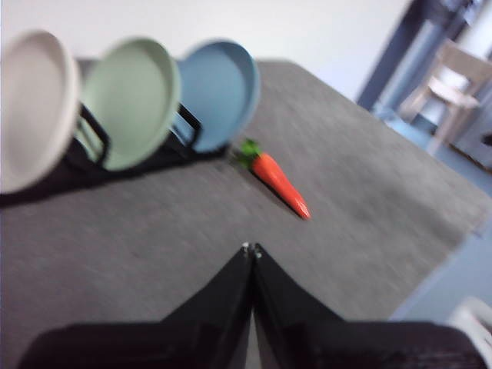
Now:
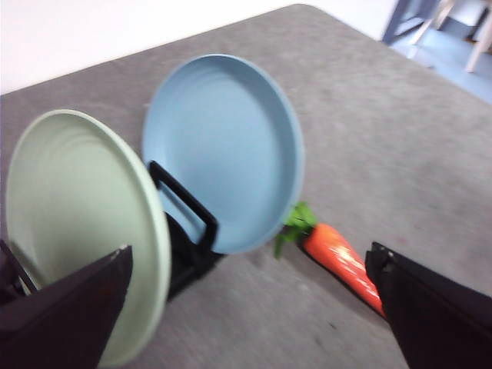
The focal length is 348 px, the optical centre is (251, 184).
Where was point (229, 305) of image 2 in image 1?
[197, 182]
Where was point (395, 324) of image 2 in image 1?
on the gripper
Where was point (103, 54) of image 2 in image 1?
hidden
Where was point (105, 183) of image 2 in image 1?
[144, 79]
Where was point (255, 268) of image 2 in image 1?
[218, 172]
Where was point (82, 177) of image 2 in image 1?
[131, 76]
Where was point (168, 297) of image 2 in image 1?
[161, 167]
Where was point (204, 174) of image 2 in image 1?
[197, 108]
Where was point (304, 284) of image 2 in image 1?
[247, 186]
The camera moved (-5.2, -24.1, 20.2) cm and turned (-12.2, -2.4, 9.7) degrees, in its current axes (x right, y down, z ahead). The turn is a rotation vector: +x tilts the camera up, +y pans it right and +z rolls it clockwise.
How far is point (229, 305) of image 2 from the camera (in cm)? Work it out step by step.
Match in image 1: (197, 182)
Lens distortion: small
Without the rotation = (197, 182) rotated by (12.2, 2.4, -9.7) degrees = (205, 115)
Disparity in y = 115 - 305 = -190 px
Pixels from centre = 115 - 184 = -69 px
Depth = (focal length * move down - pixels from centre * move ahead) / disparity = (348 * (-24.1) - (-69) * 20.2) / (-190) = (-8386.8 - (-1393.8)) / (-190) = -6993 / (-190) = 36.8 cm
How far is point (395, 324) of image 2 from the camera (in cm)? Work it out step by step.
Match in image 1: it moves with the camera, so can't triangulate
Depth by eye ~ 9.1 cm
